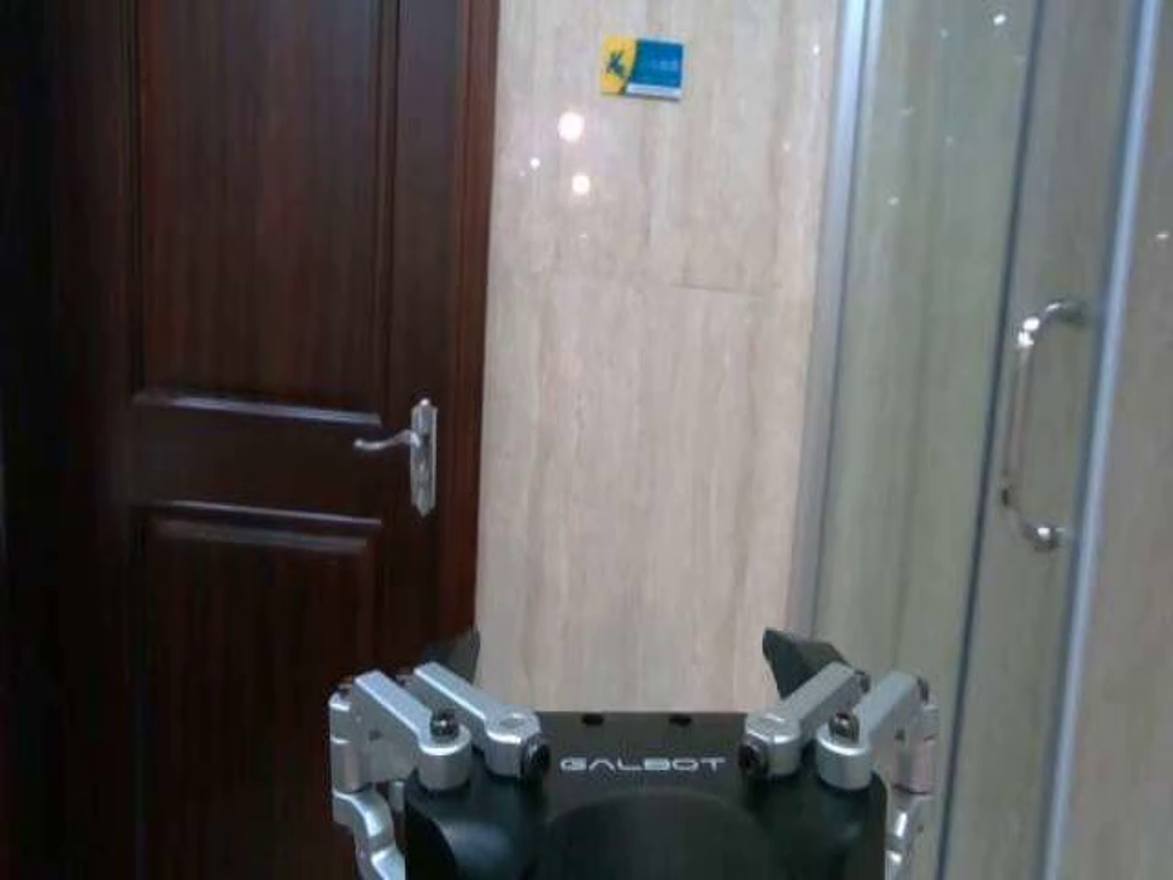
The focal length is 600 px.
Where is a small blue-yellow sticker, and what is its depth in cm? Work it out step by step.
Pixel: (642, 68)
Endpoints: (603, 64), (682, 71)
Size in the image = √((682 − 603)² + (71 − 64)²) = 79 px
Real size ≈ 12.1 cm
Distance = focal length × real size ÷ size in the image = 600 × 12.1 ÷ 79 = 91.9 cm
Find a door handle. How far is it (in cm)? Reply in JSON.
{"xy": [416, 439], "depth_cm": 103.9}
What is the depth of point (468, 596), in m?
0.948
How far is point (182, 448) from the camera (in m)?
1.046
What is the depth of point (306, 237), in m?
1.022
